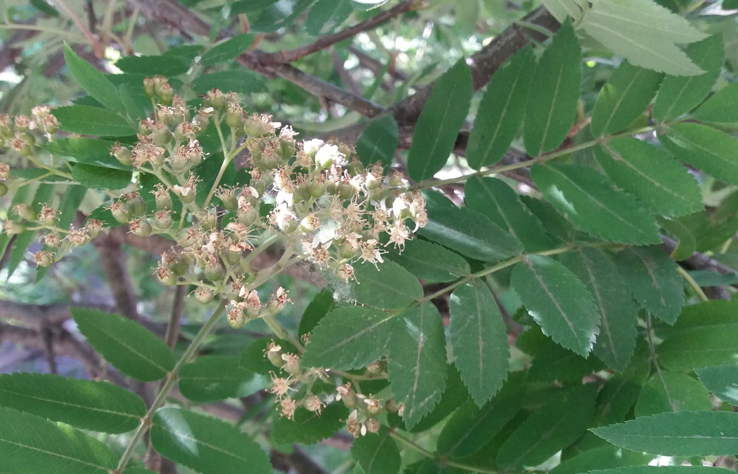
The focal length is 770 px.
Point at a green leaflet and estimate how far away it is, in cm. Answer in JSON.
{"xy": [553, 93], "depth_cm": 28.4}
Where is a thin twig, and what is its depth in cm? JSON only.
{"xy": [175, 316], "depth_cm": 42.2}
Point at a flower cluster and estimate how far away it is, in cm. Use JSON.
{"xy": [319, 401], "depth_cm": 25.9}
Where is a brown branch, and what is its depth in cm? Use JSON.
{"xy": [483, 61], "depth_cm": 34.9}
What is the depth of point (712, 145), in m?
0.276
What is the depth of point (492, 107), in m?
0.294
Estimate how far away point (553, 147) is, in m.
0.292
